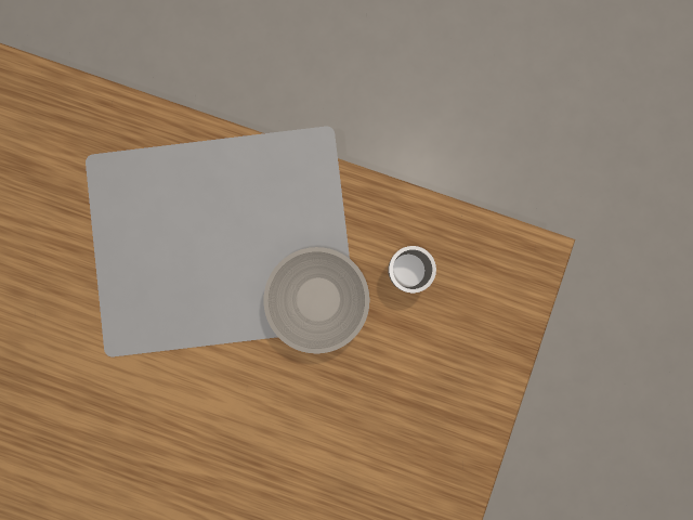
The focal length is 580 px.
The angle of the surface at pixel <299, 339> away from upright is 35 degrees.
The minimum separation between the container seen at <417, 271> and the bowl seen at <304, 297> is 1.0 inches.
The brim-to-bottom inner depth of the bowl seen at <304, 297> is 1.3 inches.
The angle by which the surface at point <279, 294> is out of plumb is 39 degrees.
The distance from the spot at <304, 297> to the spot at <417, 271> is 5.1 inches.
